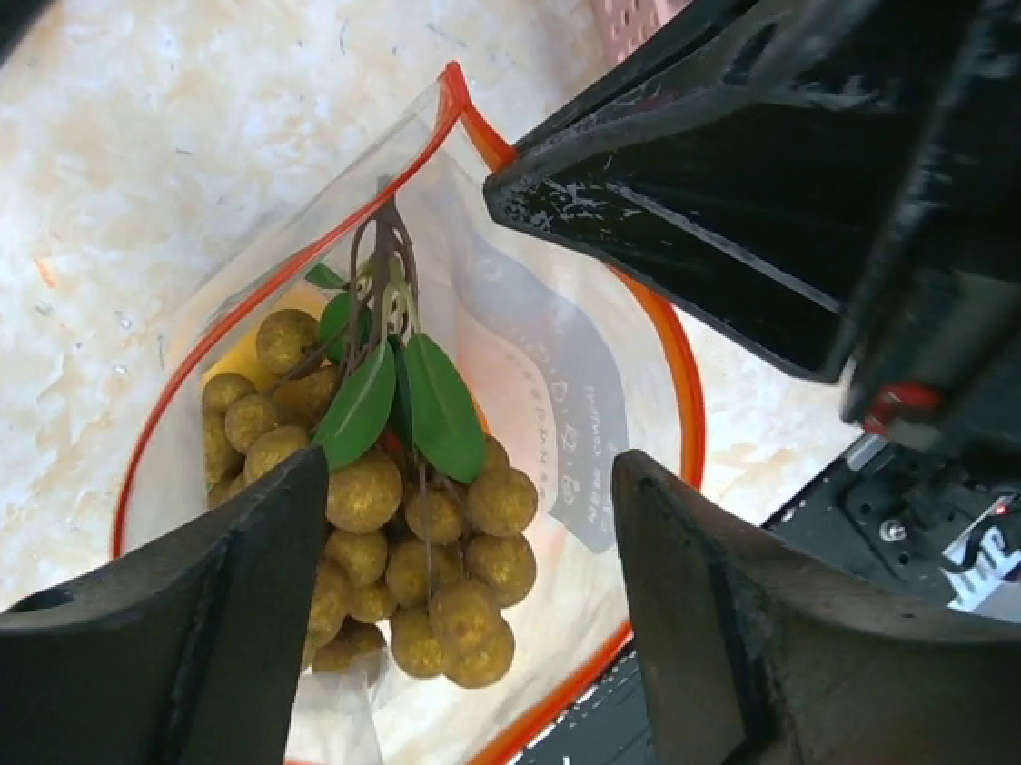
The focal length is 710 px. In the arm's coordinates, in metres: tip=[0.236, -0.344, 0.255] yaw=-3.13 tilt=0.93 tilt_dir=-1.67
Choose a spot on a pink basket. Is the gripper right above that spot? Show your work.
Pink basket: at (633, 4)
Spot straight below the gripper: (442, 451)
Offset right in the picture ≈ 0.104 m
Offset up in the picture ≈ 0.211 m
Picture right, in the arm's axes = (cos(yaw), sin(yaw)) = (cos(-3.13), sin(-3.13)) = (-1.000, -0.012)
Picture up, in the arm's axes = (-sin(yaw), cos(yaw)) = (0.012, -1.000)
Move = offset right × picture right + offset up × picture up = 0.104 × (-1.000, -0.012) + 0.211 × (0.012, -1.000) = (-0.101, -0.212) m
New position = tip + move = (0.236, -0.344) + (-0.101, -0.212) = (0.135, -0.556) m
Length of the move = √((-0.101)² + (-0.212)²) = 0.235 m
Lined up (within 0.02 m)? 0.235 ≥ 0.02, so no
